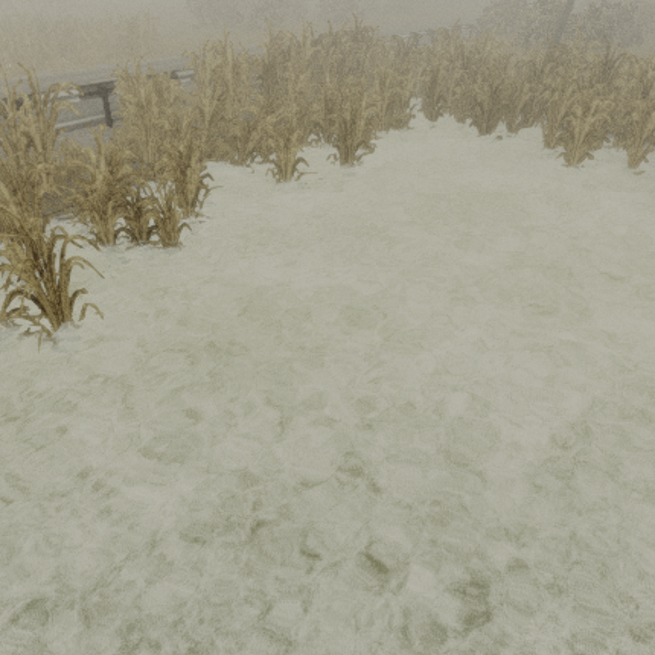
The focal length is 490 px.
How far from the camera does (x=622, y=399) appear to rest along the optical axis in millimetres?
5491

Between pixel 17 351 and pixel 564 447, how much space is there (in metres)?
5.91

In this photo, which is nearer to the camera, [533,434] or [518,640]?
[518,640]

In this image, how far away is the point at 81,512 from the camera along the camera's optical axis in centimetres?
388

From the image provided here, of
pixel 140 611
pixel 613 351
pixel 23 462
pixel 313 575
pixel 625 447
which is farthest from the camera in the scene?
pixel 613 351

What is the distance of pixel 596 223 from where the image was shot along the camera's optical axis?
888 cm

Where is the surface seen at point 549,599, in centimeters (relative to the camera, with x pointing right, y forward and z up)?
(152, 374, -189)

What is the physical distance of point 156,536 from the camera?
149 inches

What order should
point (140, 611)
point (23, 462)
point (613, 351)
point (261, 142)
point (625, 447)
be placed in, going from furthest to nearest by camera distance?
point (261, 142)
point (613, 351)
point (625, 447)
point (23, 462)
point (140, 611)

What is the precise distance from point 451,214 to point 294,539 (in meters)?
7.10

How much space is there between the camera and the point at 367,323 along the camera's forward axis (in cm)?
631

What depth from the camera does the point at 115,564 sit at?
3.59 metres

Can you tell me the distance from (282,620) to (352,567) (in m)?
0.63

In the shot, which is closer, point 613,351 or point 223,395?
point 223,395

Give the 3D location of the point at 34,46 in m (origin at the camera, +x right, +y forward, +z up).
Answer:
(-12.69, 19.09, 12.18)

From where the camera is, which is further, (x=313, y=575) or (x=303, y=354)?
(x=303, y=354)

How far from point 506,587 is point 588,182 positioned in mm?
8943

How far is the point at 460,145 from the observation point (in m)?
12.3

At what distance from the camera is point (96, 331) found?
229 inches

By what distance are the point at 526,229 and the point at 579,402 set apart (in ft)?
14.0

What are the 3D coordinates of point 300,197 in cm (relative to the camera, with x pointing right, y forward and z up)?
(-58, 977, 268)

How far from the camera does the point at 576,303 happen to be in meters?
6.99

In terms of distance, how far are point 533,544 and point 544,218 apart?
21.5 ft
